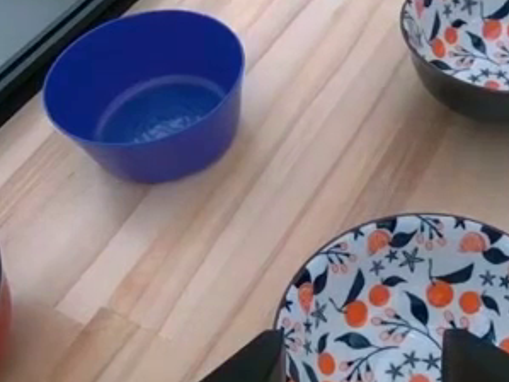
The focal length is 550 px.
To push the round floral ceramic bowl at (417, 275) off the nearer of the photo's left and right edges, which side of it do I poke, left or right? left
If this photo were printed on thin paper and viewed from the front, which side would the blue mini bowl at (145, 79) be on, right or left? left
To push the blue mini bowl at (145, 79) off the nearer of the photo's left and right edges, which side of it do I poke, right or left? right
